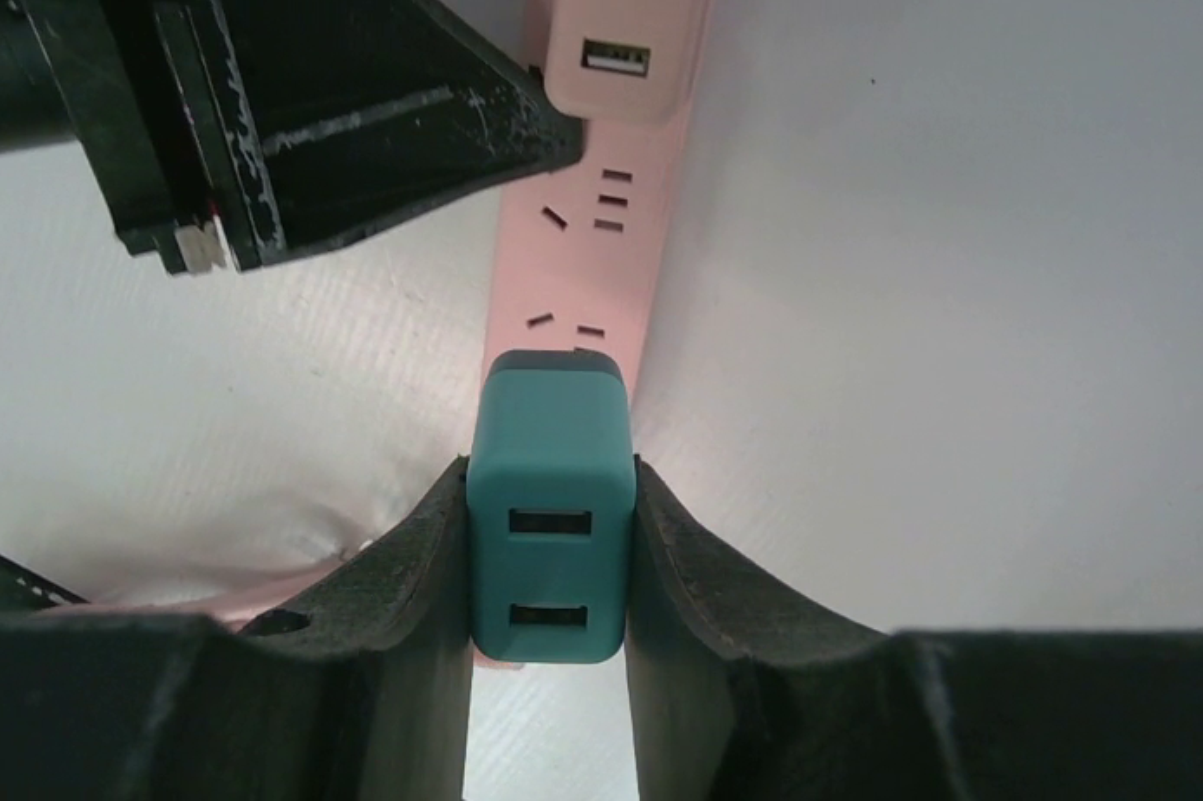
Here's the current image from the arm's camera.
If y increases upward from the bottom of the image, is the y of the pink power strip minus the y of the boxy teal plug negative or positive?
Answer:
positive
By the rule that equal-sized things look smaller with distance, which of two equal-sized objects at these positions would seem largest, the boxy teal plug or the pink power strip?
Answer:
the boxy teal plug
